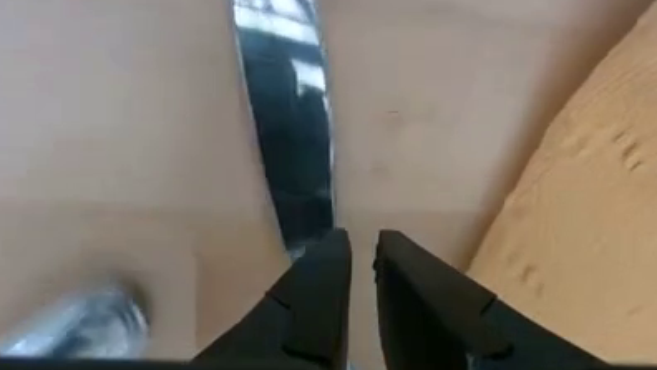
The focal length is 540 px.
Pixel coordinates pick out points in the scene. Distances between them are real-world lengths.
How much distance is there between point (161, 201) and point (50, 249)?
0.028 metres

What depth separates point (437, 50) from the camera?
12.7 cm

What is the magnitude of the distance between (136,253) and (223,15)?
0.192ft

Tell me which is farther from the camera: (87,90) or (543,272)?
(543,272)

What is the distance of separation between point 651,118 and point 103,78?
0.129 metres

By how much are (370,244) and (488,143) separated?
3.8cm

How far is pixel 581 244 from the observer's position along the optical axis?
5.46 inches

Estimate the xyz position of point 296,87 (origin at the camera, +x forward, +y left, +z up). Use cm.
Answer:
(12.2, 0.8, 2.2)

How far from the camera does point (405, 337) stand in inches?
3.26

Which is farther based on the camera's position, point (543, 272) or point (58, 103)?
point (543, 272)

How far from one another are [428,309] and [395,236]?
0.032 m

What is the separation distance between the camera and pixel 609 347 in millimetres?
145

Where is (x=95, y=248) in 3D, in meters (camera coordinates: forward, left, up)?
(0.122, 0.054, -0.015)

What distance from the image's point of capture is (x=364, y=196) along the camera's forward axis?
13.1 cm

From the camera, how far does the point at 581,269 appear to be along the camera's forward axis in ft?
0.460

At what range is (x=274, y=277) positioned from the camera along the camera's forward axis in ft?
0.431

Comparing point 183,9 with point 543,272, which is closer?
point 183,9

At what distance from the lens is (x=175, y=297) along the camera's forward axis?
5.04 inches

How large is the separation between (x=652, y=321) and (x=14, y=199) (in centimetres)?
16.1

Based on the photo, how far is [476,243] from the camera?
0.454 ft

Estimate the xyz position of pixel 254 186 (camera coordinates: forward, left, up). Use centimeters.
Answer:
(12.6, 1.8, 0.0)
